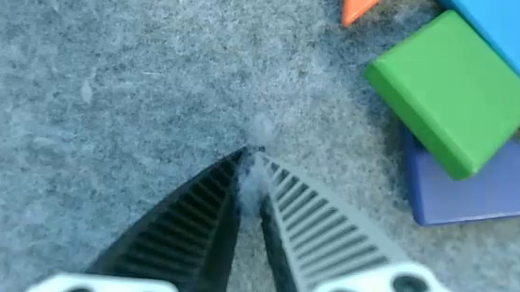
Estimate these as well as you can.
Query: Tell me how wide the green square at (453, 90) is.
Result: About 3.6 cm, judging by the image.
